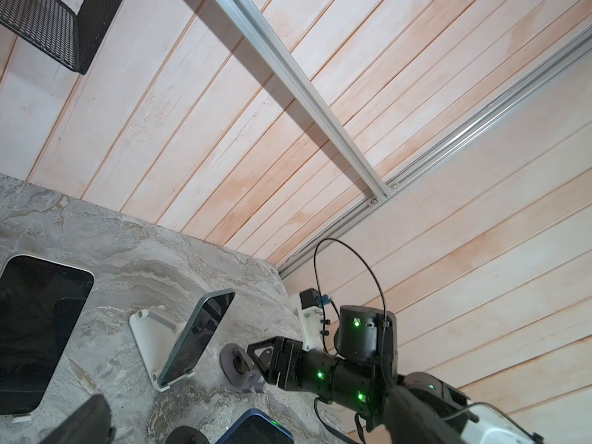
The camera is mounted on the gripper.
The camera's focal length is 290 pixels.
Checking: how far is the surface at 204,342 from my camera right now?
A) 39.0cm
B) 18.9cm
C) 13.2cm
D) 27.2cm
A)
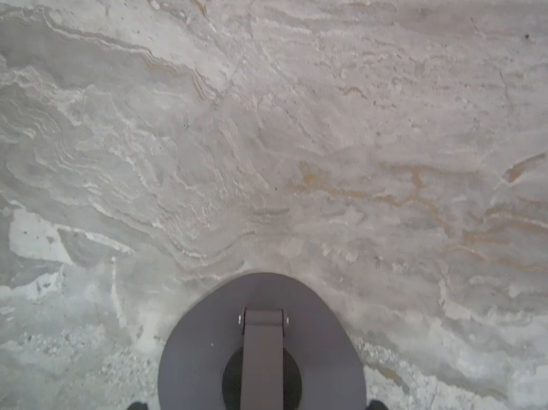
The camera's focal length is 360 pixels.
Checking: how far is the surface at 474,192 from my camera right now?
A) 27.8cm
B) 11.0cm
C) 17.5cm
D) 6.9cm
C)
